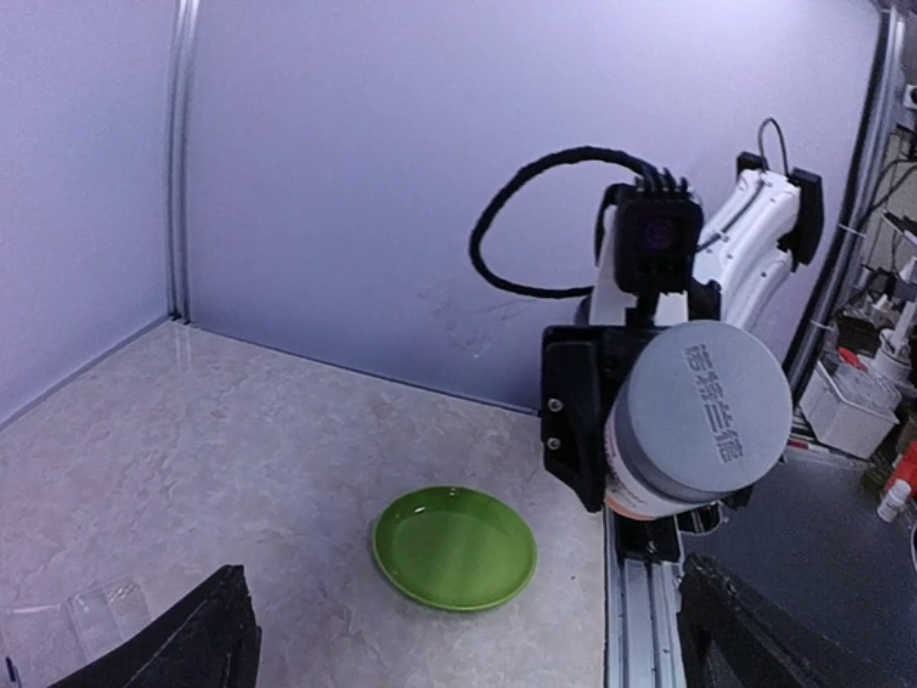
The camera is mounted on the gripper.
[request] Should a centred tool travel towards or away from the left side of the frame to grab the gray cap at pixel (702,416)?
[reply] Away from
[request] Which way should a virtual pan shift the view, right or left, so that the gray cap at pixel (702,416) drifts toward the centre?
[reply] Right
